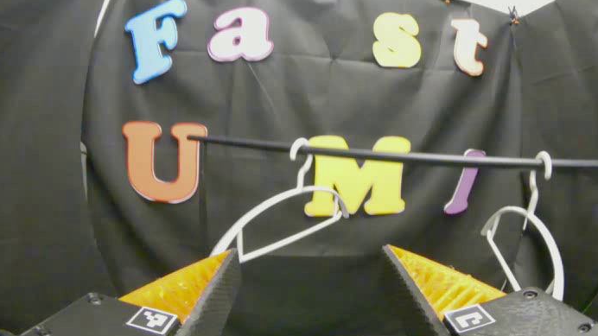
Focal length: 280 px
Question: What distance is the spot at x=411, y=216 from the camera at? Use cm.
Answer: I'd estimate 79.7 cm.

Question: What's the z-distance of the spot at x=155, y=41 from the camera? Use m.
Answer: About 0.688 m from the camera.

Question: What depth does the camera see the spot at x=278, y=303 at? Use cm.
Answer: 84.3 cm.

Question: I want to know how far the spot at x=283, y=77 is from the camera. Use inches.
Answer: That's 29.7 in.

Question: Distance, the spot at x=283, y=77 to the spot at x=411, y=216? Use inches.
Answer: 24.2 in or so.

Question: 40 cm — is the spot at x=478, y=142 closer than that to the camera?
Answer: No

